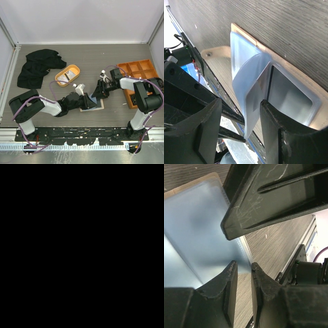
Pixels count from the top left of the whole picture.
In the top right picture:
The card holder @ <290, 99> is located 5.1 centimeters from the end effector's fingertips.
